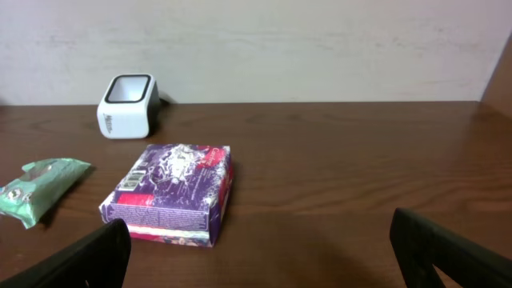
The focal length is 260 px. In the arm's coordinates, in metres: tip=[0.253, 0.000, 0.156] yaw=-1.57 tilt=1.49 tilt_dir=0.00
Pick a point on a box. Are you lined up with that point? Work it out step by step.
Box: at (168, 199)
Going straight down, the gripper lands: below the image
Gap right in the image ~ -0.087 m
Gap up in the image ~ 0.132 m
Image right, in the arm's axes = (cos(yaw), sin(yaw)) = (cos(-1.57), sin(-1.57)) = (0.001, -1.000)
Image up, in the arm's axes = (-sin(yaw), cos(yaw)) = (1.000, 0.001)
Move = gap right * image right + gap up * image up = -0.087 * (0.001, -1.000) + 0.132 * (1.000, 0.001) = (0.132, 0.087) m
Target = tip + move = (0.253, 0.000) + (0.132, 0.087) = (0.385, 0.087) m
Length of the move = sqrt(0.132**2 + 0.087**2) = 0.158 m
Lined up (within 0.02 m)? 0.158 >= 0.02, so no
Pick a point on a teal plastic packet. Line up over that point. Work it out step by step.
Teal plastic packet: at (29, 195)
Going straight down, the gripper lands: below the image
Gap right in the image ~ -0.252 m
Gap up in the image ~ 0.153 m
Image right, in the arm's axes = (cos(yaw), sin(yaw)) = (cos(-1.57), sin(-1.57)) = (0.001, -1.000)
Image up, in the arm's axes = (-sin(yaw), cos(yaw)) = (1.000, 0.001)
Move = gap right * image right + gap up * image up = -0.252 * (0.001, -1.000) + 0.153 * (1.000, 0.001) = (0.153, 0.252) m
Target = tip + move = (0.253, 0.000) + (0.153, 0.252) = (0.406, 0.252) m
Length of the move = sqrt(0.153**2 + 0.252**2) = 0.295 m
Lined up before moving (within 0.02 m)? 0.295 >= 0.02, so no
